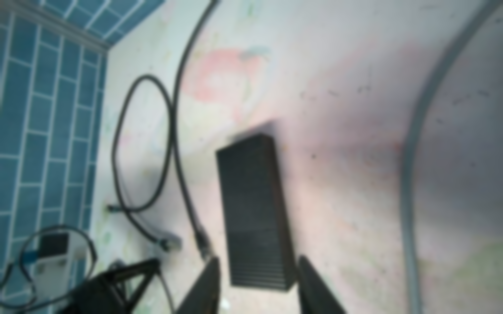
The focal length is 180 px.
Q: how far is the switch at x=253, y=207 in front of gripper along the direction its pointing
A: 7.9 cm
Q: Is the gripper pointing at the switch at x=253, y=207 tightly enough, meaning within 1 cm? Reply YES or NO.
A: NO
